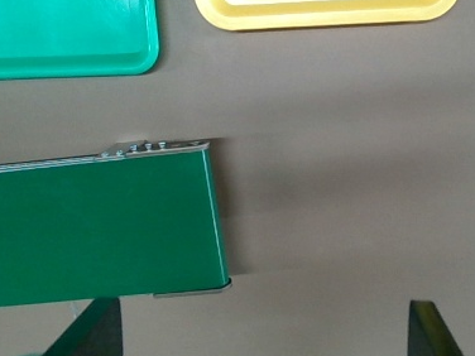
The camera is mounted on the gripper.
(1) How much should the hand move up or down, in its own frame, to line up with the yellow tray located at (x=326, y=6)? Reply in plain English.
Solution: I'd say 15.1 cm up.
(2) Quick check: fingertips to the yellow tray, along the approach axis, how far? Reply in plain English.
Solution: 35.8 cm from the fingertips.
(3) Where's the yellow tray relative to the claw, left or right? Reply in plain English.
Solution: right
